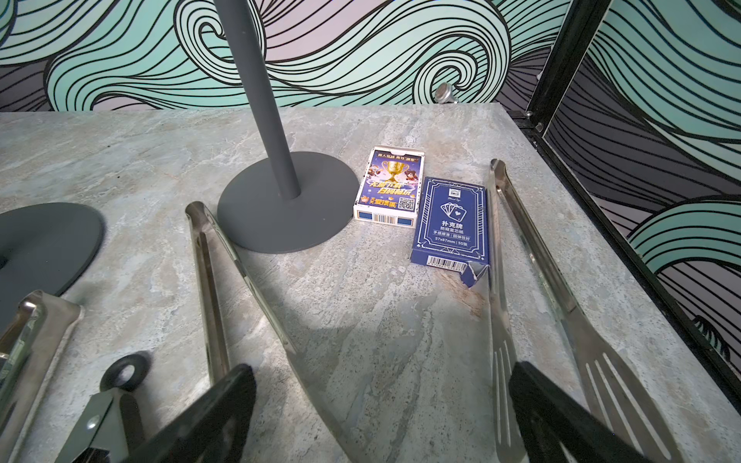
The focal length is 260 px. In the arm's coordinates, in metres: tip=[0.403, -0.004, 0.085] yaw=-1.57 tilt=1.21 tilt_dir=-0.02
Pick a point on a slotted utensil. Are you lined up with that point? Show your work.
Slotted utensil: pixel (500, 372)
Spot straight below the gripper: (372, 418)
Offset right in the image ~ 0.080 m
Offset up in the image ~ 0.023 m
Image right, in the arm's axes = (cos(yaw), sin(yaw)) = (cos(-1.57), sin(-1.57)) = (0.001, -1.000)
Image up, in the arm's axes = (-sin(yaw), cos(yaw)) = (1.000, 0.001)
Move = offset right * image right + offset up * image up = 0.080 * (0.001, -1.000) + 0.023 * (1.000, 0.001) = (0.023, -0.080) m
New position = tip + move = (0.403, -0.004) + (0.023, -0.080) = (0.426, -0.084) m
Distance to move = sqrt(0.023**2 + (-0.080)**2) = 0.083 m
Lined up (within 0.02 m)? 0.083 >= 0.02, so no
